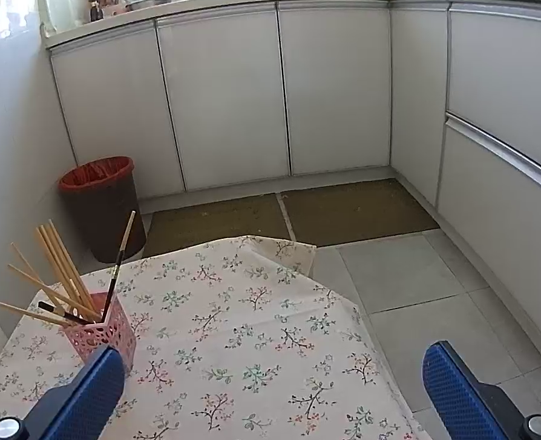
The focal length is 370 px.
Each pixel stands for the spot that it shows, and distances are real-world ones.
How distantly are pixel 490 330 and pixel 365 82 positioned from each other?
0.93 meters

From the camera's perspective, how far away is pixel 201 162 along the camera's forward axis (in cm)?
135.3

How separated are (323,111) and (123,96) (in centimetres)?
71.4

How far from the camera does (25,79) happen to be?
0.91m

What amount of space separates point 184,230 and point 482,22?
44.98 inches

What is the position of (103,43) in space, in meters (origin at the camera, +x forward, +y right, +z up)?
(1.079, -0.565, 0.606)

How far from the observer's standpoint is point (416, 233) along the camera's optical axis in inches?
46.17

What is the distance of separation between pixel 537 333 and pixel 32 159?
1.45 meters

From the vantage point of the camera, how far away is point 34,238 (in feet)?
3.04

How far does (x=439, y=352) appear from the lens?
101 millimetres

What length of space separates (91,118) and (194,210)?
53.4 cm

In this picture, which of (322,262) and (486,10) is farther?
(322,262)

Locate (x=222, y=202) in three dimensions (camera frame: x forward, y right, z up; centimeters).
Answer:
(146.4, -18.7, 6.9)

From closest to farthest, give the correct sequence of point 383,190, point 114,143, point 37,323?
point 37,323, point 114,143, point 383,190

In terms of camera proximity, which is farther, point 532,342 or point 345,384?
point 532,342

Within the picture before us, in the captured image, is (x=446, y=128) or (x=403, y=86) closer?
(x=446, y=128)

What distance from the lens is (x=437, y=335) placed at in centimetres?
79.7

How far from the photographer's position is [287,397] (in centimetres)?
43.1

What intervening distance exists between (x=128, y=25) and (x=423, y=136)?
1039 millimetres

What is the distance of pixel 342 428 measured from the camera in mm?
381

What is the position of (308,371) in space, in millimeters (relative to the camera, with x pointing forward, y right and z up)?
(462, 51, -198)

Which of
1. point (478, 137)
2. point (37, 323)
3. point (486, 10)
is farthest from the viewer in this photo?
point (478, 137)

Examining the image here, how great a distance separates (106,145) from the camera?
1261mm
